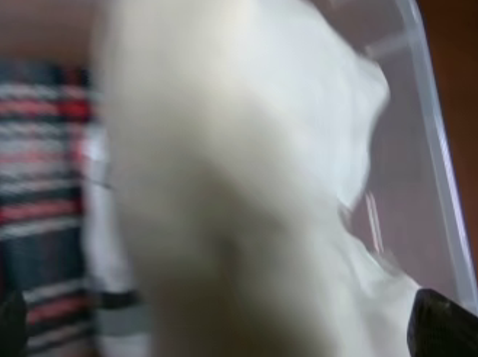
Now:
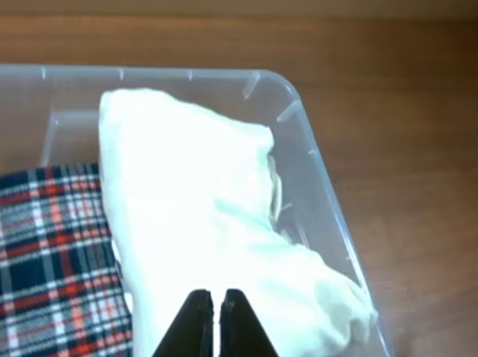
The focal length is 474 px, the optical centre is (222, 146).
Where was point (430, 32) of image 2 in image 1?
out of view
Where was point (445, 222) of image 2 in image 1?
hidden
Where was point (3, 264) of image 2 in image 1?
out of view
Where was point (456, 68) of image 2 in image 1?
[467, 18]
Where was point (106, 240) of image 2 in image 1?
[70, 226]
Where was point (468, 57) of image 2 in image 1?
[477, 7]
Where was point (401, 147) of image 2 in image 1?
hidden
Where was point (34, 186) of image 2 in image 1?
out of view
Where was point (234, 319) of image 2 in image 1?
on the gripper
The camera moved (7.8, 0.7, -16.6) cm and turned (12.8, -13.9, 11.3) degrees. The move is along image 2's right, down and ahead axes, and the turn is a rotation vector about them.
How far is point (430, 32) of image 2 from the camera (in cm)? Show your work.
In image 1: out of view, so can't triangulate
Estimated depth ≈ 74.1 cm
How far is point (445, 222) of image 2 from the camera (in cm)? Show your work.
In image 1: hidden, so can't triangulate
Estimated depth ≈ 55.1 cm
